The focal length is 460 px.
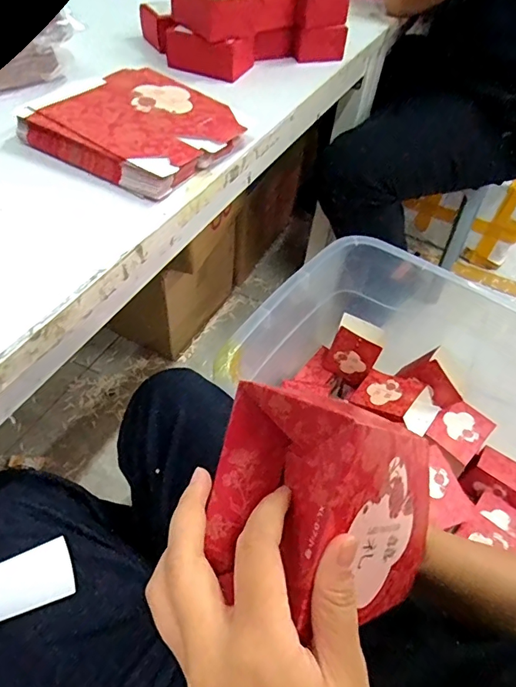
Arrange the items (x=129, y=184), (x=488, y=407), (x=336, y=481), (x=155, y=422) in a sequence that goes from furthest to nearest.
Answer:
(x=488, y=407), (x=155, y=422), (x=129, y=184), (x=336, y=481)

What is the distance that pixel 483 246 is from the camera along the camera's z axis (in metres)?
1.462

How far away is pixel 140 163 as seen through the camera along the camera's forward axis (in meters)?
0.439

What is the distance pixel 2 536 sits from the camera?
0.446m

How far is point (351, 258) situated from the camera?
3.077 feet

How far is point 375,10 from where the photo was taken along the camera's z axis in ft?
2.813

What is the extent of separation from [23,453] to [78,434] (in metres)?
0.116

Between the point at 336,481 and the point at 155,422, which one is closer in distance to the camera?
the point at 336,481

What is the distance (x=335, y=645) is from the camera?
6.88 inches

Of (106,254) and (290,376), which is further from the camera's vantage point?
(290,376)

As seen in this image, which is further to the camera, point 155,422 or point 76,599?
point 155,422

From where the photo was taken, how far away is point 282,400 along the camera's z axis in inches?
8.31

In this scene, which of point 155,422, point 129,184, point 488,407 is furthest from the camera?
point 488,407

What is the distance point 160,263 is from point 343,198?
0.595m

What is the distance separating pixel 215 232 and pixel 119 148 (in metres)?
0.585

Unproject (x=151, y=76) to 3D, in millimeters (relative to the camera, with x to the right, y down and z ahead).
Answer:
(-128, -321, 549)

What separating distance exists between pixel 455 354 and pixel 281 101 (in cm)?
74.5

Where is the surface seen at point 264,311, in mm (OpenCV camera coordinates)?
(10, -54, 776)

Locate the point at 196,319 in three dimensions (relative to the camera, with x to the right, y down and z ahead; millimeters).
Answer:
(-165, -64, 1227)

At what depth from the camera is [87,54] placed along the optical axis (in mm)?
683

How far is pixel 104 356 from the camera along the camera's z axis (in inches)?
47.19

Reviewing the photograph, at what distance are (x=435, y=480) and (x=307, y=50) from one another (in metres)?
0.754

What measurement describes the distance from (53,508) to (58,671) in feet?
0.566
